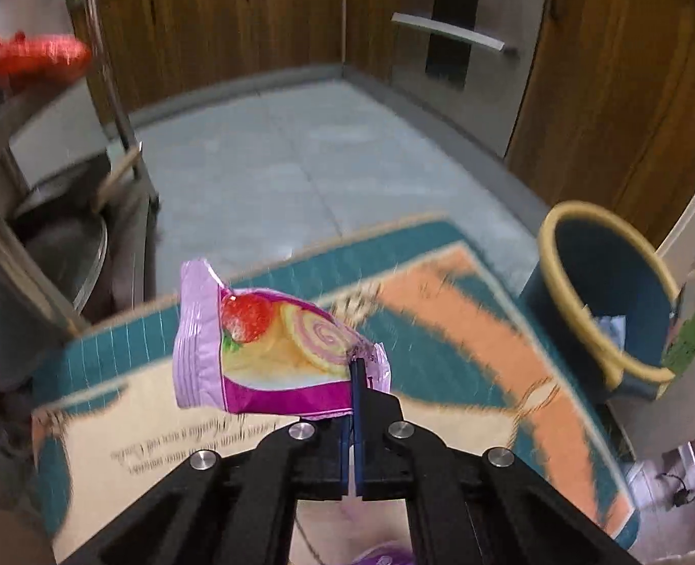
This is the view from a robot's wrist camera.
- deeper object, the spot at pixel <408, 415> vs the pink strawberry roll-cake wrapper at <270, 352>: the spot at pixel <408, 415>
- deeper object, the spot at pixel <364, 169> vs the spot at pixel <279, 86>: the spot at pixel <279, 86>
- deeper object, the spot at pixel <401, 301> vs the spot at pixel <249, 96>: the spot at pixel <249, 96>
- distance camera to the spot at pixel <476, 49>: 0.577 m
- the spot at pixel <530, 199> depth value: 0.637 m
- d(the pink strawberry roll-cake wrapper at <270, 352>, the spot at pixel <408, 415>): 0.158 m
